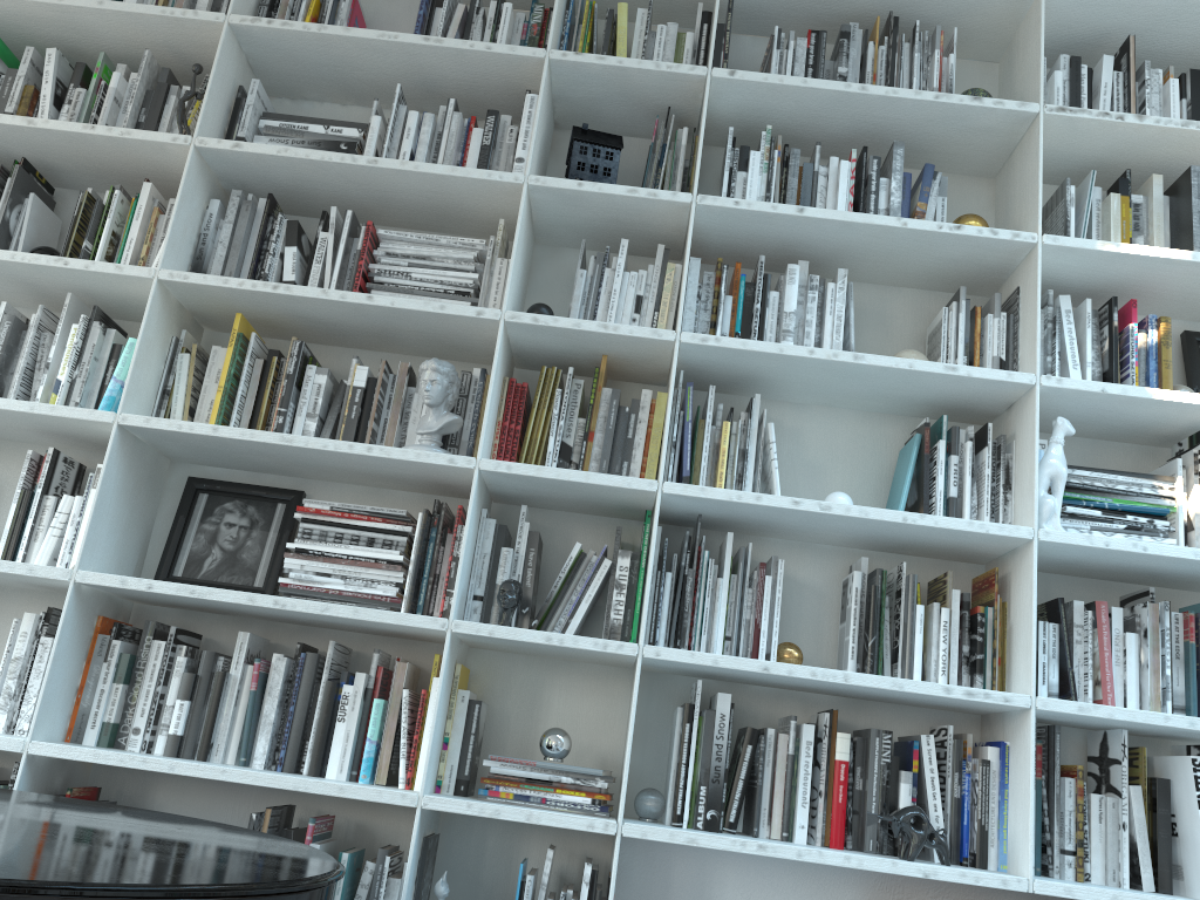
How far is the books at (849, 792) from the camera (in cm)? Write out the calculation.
Edge pixels: (851, 736), (848, 849)
Physical span ≈ 25.5 cm
Span in the image = sqrt((851 - 848)^2 + (849 - 736)^2) = 113 px
Focal length ≈ 1040 px
Depth = focal length * physical span / span in the image = 1040 * 25.5 / 113 = 234.7 cm
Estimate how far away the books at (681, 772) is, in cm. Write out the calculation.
Edge pixels: (690, 703), (676, 826)
Physical span ≈ 28.0 cm
Span in the image = sqrt((690 - 676)^2 + (826 - 703)^2) = 124 px
Depth = focal length * physical span / span in the image = 1040 * 28.0 / 124 = 234.8 cm
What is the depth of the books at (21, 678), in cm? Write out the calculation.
Edge pixels: (35, 613), (3, 731)
Physical span ≈ 28.7 cm
Span in the image = sqrt((35 - 3)^2 + (731 - 613)^2) = 122 px
Depth = focal length * physical span / span in the image = 1040 * 28.7 / 122 = 244.7 cm
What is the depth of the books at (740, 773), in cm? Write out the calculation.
Edge pixels: (749, 727), (731, 832)
Physical span ≈ 24.2 cm
Span in the image = sqrt((749 - 731)^2 + (832 - 727)^2) = 107 px
Depth = focal length * physical span / span in the image = 1040 * 24.2 / 107 = 235.2 cm
